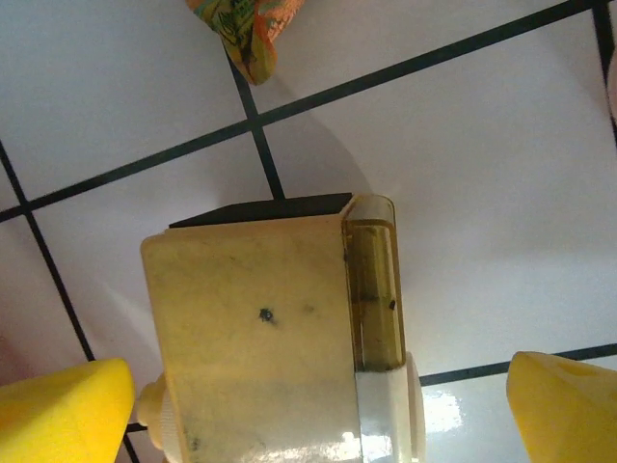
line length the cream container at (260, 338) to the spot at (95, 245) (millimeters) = 95
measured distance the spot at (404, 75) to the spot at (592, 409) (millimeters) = 93
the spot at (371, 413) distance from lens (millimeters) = 84
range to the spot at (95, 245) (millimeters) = 145
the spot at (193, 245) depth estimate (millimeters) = 84
